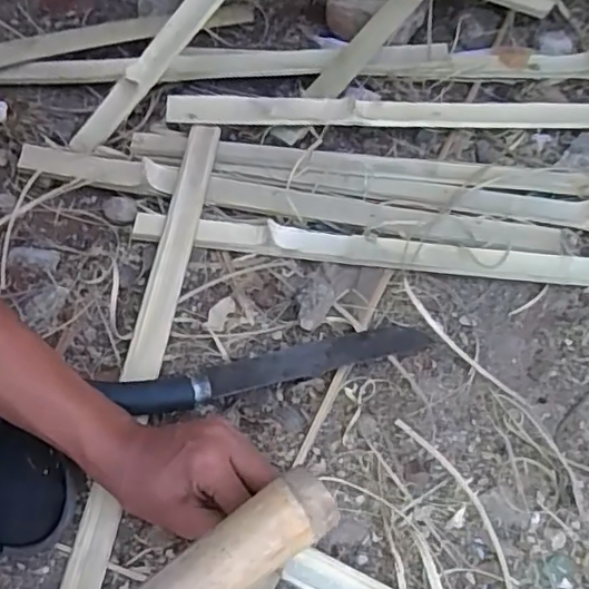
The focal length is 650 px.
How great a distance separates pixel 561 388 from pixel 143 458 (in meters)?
0.331

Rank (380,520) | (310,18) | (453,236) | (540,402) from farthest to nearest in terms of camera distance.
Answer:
(310,18) → (453,236) → (540,402) → (380,520)

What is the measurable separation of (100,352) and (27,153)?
215 millimetres

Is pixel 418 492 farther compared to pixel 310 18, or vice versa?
pixel 310 18

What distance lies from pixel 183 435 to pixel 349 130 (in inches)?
14.32

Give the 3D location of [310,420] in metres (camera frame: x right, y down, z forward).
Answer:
(0.012, 0.098, 0.499)

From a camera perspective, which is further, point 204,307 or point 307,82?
point 307,82

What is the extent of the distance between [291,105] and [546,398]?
0.353 meters

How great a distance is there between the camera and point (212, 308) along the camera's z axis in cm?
54.3

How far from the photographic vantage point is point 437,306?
56.0 cm

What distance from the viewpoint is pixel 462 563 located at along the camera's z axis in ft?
1.457

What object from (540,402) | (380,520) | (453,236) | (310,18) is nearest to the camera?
(380,520)

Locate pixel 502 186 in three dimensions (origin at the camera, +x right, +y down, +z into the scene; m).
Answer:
(0.191, -0.098, 0.602)

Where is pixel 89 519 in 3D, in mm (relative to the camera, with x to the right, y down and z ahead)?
(-142, 156, 439)

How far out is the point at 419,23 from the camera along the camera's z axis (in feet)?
2.311

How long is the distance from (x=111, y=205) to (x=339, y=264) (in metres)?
0.216

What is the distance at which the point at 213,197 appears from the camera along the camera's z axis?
0.599 m

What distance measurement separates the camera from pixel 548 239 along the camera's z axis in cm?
58.0

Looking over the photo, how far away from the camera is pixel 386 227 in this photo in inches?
22.80

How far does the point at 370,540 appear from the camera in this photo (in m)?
0.453

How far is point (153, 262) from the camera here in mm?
570

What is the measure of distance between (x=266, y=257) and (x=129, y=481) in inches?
9.09

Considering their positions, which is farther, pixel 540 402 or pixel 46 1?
pixel 46 1
